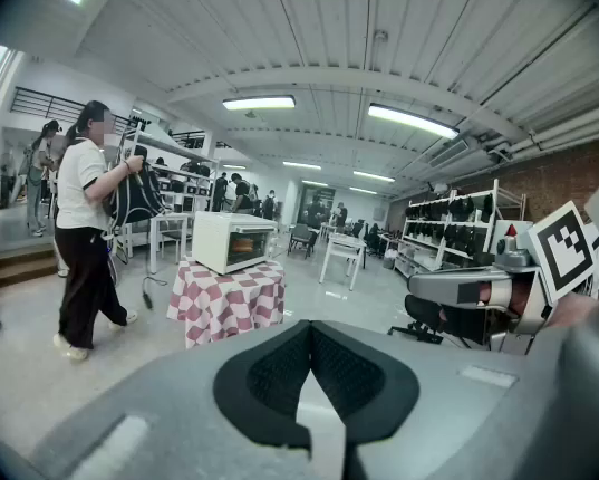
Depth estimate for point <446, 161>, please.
2.34 metres

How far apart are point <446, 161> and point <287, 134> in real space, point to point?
3.48 metres

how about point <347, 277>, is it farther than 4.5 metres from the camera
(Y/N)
N

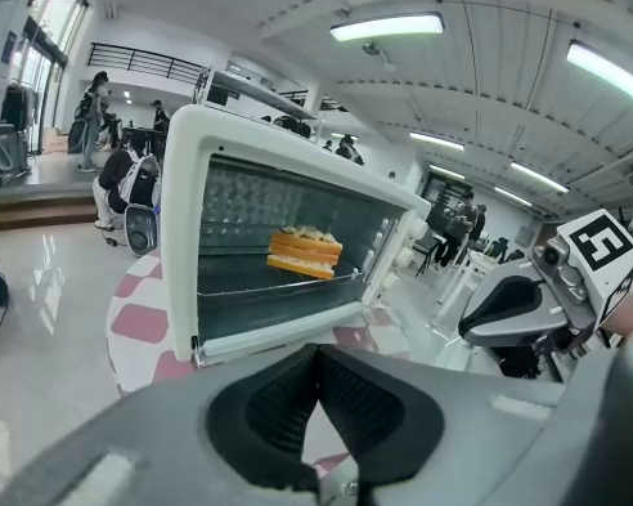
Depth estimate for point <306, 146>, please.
0.15 metres

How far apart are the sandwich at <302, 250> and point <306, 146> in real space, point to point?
0.18 metres

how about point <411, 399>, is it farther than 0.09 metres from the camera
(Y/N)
N

